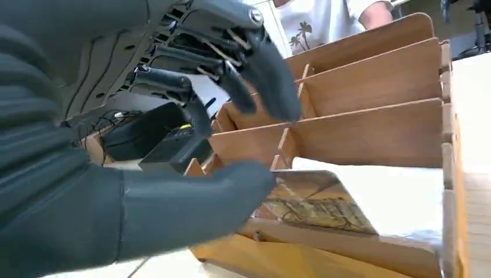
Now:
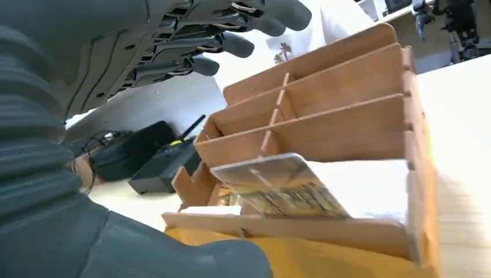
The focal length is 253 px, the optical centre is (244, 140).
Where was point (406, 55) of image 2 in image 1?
[445, 52]
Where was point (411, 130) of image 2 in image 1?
[450, 142]
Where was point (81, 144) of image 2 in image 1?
[92, 122]
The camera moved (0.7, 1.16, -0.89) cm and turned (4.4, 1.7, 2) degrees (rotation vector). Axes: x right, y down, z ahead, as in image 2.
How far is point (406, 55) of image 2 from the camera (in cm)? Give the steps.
Match in image 1: (445, 52)
Lens distortion: small
With the camera's turn undone = (445, 52) rotated by (-4.4, -1.7, -2) degrees = (426, 68)
Shift in x = 426 - 406 = 20 px
Pixels from centre = 426 - 244 = 182 px
Depth = (focal length × move right - pixels from centre × move ahead) / shift = (253 × 0.7 - 182 × (-0.89)) / 20 = (177.1 - (-161.98)) / 20 = 339.08 / 20 = 17.0 cm
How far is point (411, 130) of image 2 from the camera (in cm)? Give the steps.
Match in image 1: (450, 142)
Lens distortion: small
With the camera's turn undone = (450, 142) rotated by (-4.4, -1.7, -2) degrees = (439, 154)
Shift in x = 439 - 411 = 28 px
Pixels from centre = 439 - 244 = 195 px
Depth = (focal length × move right - pixels from centre × move ahead) / shift = (253 × 0.7 - 195 × (-0.89)) / 28 = (177.1 - (-173.55)) / 28 = 350.65 / 28 = 12.5 cm
